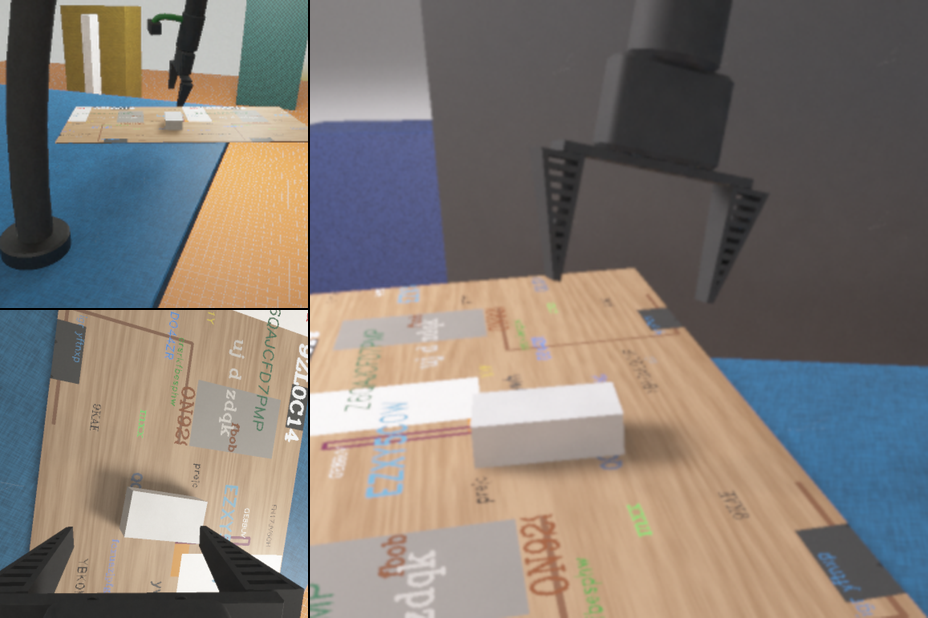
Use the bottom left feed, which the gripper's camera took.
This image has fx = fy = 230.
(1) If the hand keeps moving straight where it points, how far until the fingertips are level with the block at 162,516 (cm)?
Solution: Around 7.3 cm.
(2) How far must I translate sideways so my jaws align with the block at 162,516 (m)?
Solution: Right by 0.027 m.
